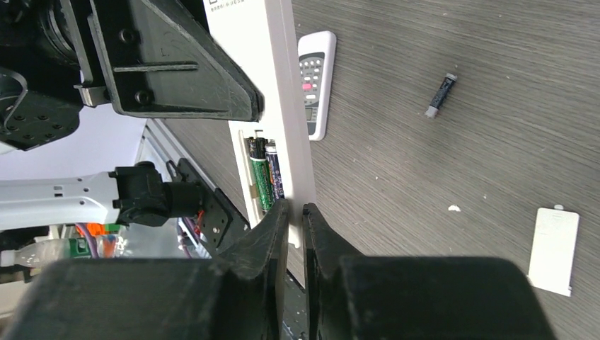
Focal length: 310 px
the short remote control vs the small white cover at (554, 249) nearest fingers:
small white cover
